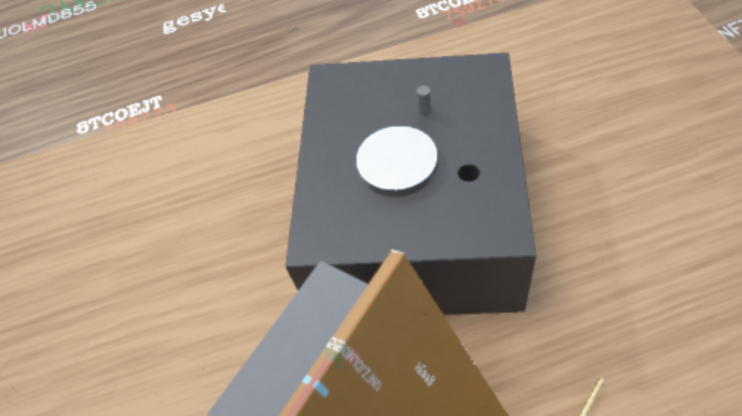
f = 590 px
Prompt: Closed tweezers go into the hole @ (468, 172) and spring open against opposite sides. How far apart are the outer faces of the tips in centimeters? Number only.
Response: 1

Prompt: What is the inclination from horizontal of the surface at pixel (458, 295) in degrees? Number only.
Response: 90

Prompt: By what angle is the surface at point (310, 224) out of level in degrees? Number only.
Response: 0

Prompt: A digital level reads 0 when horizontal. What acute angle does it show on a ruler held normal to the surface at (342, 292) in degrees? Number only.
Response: 90

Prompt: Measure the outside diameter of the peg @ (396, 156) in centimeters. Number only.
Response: 4

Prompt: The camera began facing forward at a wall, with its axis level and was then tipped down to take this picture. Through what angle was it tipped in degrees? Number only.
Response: 54

